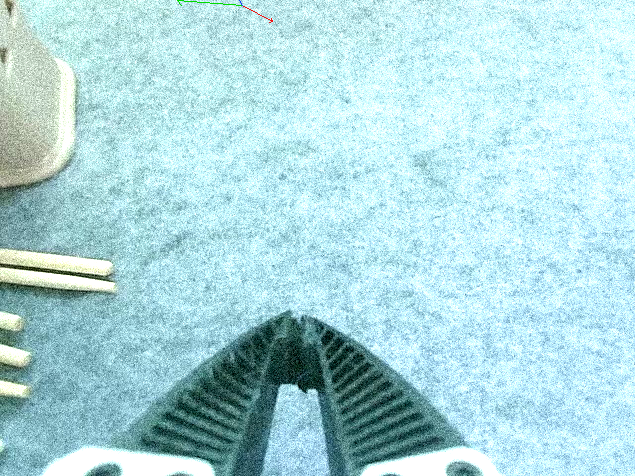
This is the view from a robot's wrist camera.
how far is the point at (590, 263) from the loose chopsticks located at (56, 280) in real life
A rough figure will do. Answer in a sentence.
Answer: I get 21 cm.
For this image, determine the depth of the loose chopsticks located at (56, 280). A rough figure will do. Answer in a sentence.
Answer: I'd estimate 17 cm.
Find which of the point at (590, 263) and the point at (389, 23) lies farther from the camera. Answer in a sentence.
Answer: The point at (389, 23) is more distant.
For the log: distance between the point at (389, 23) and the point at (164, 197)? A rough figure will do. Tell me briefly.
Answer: ~15 cm
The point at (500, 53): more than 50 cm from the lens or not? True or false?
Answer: false
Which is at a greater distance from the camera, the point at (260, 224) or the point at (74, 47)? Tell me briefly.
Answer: Looks like the point at (74, 47).
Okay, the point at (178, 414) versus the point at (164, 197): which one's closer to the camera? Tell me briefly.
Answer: Should be the point at (178, 414).
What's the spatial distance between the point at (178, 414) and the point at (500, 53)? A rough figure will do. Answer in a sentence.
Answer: I get 23 cm.
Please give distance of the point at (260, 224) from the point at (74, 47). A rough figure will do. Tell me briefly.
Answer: Looks like 14 cm.
